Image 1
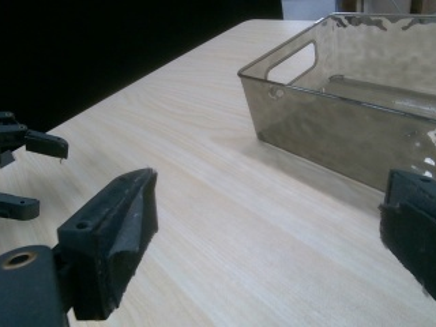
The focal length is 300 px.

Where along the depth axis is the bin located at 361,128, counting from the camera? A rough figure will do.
19 centimetres.
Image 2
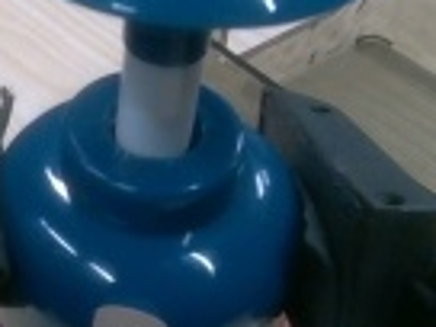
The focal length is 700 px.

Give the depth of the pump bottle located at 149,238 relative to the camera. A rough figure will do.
7 centimetres.
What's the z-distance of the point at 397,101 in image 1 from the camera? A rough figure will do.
30 centimetres.
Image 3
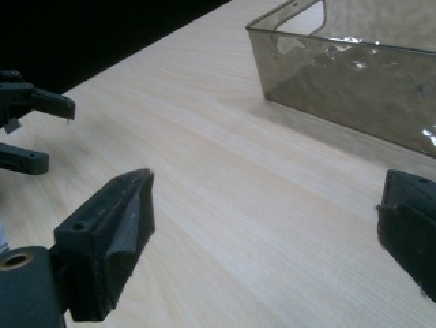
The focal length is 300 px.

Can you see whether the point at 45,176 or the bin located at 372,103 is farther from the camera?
The point at 45,176.
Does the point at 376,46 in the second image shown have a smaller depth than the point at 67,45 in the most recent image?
Yes.
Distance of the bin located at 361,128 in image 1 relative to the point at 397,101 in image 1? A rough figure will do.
14 centimetres.
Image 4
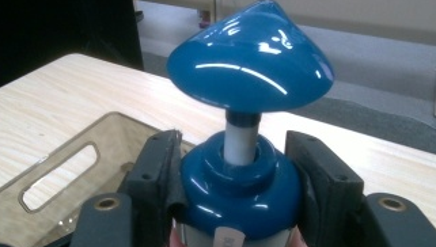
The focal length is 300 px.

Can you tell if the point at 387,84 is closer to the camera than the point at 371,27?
No.
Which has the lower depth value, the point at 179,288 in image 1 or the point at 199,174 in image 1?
The point at 179,288 in image 1.
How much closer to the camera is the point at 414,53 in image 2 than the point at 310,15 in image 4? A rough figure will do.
109 centimetres.
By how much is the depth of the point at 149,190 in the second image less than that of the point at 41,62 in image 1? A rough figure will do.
76 centimetres.
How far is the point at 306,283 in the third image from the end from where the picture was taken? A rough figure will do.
8 centimetres.
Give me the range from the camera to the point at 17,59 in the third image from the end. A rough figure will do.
34 centimetres.
